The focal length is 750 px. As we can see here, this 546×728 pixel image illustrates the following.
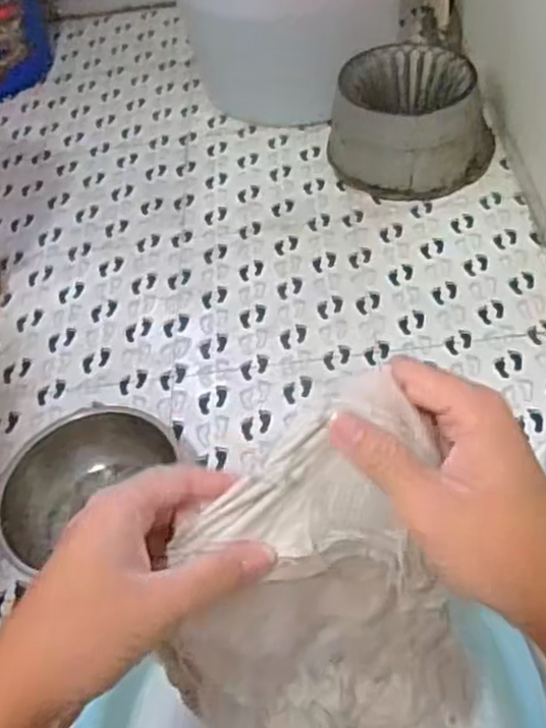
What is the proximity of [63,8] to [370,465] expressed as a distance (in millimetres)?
1826

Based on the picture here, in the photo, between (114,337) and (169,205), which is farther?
(169,205)

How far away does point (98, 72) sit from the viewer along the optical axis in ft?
5.55

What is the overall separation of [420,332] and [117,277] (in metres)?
0.52

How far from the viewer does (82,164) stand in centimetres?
149.3

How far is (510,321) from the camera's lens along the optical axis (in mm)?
1101

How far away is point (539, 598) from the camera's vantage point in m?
0.31

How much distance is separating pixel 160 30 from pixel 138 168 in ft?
1.67

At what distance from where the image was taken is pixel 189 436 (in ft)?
3.53

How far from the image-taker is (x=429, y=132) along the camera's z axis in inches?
48.64

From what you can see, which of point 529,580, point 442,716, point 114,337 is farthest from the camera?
point 114,337

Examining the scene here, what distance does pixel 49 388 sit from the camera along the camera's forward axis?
1.15 m

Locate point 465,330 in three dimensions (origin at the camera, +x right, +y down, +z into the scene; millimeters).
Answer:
(288, -51, 1114)

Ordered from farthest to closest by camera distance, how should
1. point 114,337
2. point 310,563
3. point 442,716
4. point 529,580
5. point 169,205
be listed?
1. point 169,205
2. point 114,337
3. point 442,716
4. point 310,563
5. point 529,580

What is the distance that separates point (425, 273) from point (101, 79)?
94.3cm

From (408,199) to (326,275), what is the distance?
0.22m

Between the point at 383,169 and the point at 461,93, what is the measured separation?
0.617 feet

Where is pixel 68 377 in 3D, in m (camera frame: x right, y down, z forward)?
(-0.304, 0.016, 1.156)

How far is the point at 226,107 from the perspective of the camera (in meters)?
1.50

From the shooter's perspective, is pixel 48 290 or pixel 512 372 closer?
pixel 512 372

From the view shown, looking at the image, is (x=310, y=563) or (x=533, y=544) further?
(x=310, y=563)

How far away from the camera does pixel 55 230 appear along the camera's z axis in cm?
137.3

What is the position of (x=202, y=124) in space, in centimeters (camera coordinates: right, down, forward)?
(-14.7, -49.6, 152.2)
